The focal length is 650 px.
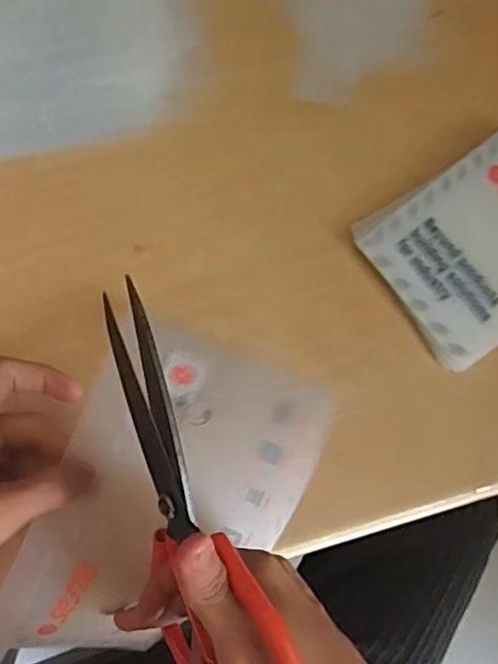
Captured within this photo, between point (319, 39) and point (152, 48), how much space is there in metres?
0.10

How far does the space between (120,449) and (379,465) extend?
0.15 m

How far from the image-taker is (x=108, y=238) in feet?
1.29

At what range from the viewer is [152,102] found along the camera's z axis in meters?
0.42

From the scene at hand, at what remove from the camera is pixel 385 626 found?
0.53 m

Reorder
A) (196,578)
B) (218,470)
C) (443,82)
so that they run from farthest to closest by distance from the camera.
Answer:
(443,82) > (218,470) > (196,578)

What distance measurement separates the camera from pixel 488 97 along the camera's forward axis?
0.45 m

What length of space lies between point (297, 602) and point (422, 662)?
341 millimetres

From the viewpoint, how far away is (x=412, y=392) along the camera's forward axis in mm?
391

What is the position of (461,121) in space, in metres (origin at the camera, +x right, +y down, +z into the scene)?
(0.116, -0.109, 0.448)

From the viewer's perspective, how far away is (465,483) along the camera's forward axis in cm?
38.2

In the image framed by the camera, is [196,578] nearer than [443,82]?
Yes

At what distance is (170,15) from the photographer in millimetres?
443

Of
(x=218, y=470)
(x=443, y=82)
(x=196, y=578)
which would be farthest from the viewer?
(x=443, y=82)

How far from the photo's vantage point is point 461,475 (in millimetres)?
383

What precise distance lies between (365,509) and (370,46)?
271 millimetres

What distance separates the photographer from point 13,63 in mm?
417

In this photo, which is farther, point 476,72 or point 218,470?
point 476,72

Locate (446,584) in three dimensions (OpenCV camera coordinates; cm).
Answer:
(17.1, 22.3, 56.4)

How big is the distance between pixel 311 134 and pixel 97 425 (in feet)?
0.73

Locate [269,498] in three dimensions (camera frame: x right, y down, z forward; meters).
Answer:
(0.011, 0.093, 0.350)

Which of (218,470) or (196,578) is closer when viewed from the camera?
(196,578)

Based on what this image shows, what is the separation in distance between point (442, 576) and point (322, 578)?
10.2cm
